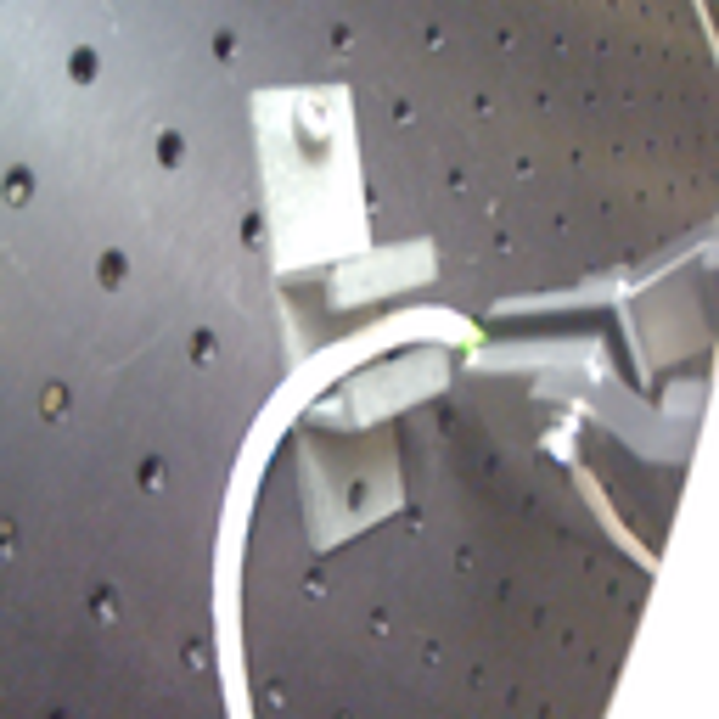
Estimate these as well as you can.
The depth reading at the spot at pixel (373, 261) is 12.6 centimetres.
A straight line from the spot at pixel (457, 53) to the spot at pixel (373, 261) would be 8.5 centimetres long.
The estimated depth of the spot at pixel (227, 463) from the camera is 13.7 centimetres.
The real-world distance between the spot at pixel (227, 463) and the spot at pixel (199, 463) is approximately 0.7 centimetres.
